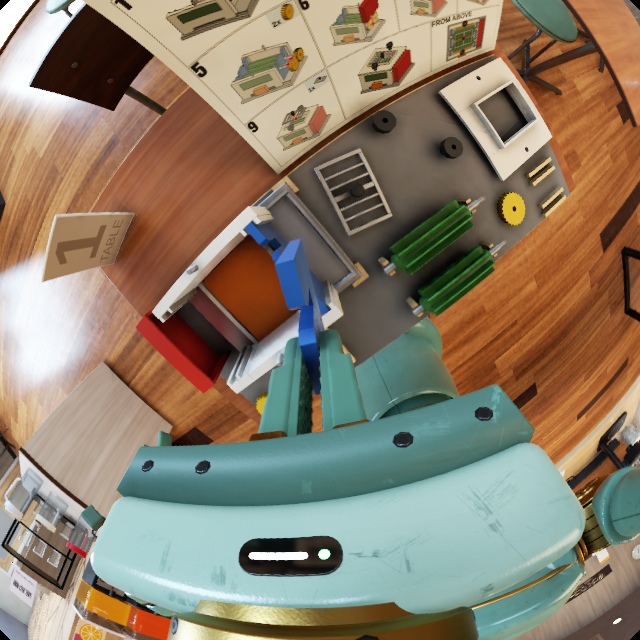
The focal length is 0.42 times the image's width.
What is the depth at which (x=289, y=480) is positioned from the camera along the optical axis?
0.051m

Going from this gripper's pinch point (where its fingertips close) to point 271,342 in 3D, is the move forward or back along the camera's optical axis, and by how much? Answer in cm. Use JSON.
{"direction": "forward", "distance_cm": 16.1}

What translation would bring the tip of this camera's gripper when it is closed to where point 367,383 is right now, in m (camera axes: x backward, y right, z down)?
(-0.621, 0.143, 0.172)

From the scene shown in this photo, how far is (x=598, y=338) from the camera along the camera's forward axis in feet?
4.164

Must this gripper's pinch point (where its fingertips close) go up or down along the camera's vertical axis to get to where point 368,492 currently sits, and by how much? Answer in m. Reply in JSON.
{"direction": "down", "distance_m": 0.019}

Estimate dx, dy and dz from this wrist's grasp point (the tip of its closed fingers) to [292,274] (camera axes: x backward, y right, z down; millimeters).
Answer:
(40, -9, -35)

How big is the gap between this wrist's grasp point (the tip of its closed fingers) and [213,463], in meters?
0.099

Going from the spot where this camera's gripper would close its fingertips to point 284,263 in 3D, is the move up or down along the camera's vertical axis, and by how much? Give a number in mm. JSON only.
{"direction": "up", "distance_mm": 40}

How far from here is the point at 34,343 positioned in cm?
115.3

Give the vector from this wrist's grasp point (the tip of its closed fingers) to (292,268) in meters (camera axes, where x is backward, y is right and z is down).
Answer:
(0.041, -0.009, -0.038)

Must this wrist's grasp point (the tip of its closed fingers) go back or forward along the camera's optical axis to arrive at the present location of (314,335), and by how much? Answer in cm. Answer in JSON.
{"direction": "back", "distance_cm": 2.4}

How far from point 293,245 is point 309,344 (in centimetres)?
6.4

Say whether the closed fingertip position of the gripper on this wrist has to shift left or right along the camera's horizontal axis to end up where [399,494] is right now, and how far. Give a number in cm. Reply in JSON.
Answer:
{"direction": "right", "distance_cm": 1.8}

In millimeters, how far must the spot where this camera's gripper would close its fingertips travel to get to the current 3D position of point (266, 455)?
95

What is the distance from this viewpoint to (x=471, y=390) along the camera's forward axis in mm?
1344

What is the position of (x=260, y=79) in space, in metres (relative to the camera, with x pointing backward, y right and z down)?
(-0.162, -0.051, -0.208)

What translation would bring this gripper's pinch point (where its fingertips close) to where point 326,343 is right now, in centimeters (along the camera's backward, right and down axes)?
(2.0, 0.6, -0.5)

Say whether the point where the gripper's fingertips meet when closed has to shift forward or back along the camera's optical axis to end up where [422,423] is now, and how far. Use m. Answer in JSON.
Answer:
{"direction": "back", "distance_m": 0.095}

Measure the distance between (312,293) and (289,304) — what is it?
0.183ft

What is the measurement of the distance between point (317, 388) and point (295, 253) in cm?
6.9
